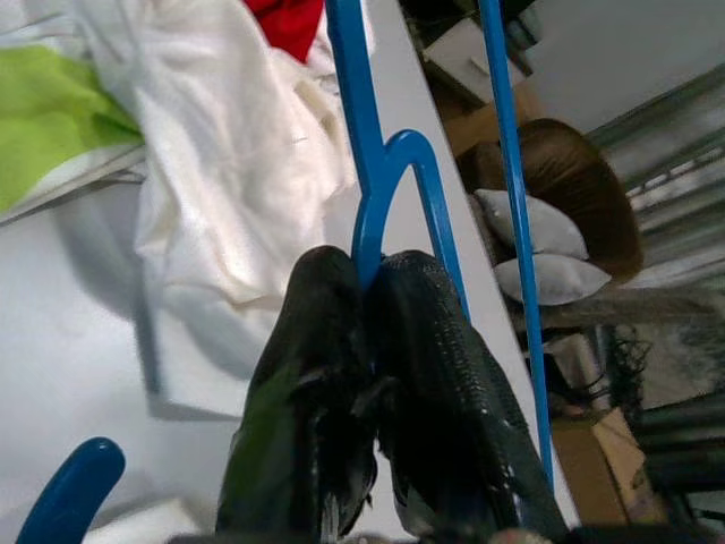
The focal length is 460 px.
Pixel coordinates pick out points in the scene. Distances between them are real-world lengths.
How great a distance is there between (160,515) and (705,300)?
46.45 inches

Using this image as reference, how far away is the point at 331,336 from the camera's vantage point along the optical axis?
0.221 ft

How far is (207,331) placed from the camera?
21.9 centimetres

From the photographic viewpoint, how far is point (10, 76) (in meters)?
0.19

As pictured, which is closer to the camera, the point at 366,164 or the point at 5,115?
the point at 366,164

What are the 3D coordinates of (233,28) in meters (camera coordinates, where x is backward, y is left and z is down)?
(-0.222, 0.063, -0.118)

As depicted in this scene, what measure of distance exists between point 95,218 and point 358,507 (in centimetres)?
20.3

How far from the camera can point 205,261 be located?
213mm

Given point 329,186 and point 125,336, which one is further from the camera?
point 329,186

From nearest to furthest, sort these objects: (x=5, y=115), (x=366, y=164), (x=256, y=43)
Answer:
(x=366, y=164) → (x=5, y=115) → (x=256, y=43)

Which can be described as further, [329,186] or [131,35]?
[329,186]

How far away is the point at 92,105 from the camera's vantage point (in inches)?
8.28

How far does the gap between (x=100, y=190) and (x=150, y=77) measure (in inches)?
2.37

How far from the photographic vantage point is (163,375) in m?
0.20

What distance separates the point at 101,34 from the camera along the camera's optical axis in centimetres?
22.1

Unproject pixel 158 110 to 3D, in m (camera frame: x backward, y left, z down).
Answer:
(-0.215, 0.097, -0.075)

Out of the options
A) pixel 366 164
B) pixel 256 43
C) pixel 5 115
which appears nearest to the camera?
pixel 366 164

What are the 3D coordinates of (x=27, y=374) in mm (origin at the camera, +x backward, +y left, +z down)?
(-174, 129, 41)

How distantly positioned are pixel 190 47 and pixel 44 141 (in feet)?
0.26

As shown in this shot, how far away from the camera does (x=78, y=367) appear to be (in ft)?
0.61

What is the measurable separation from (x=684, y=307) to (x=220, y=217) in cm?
114.7

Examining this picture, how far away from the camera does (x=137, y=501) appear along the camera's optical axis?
0.604 ft

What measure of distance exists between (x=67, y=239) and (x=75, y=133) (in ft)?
0.16
